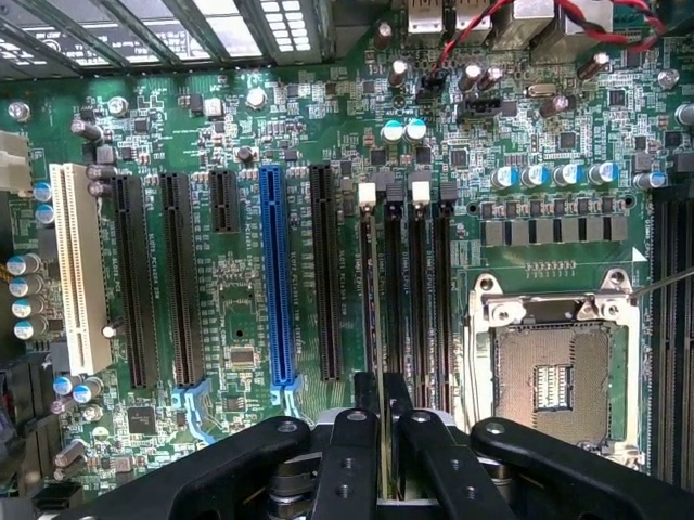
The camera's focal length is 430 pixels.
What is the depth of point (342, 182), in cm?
18.0
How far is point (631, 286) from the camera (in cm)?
18.3
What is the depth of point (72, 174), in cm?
16.6
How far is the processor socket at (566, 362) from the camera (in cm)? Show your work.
True size ~ 8.0 cm
Opposite edges: (459, 362), (640, 362)
Size in the image = 640 - 459 = 181 px
Depth = focal length * true size / size in the image = 430 * 8.0 / 181 = 19.0 cm
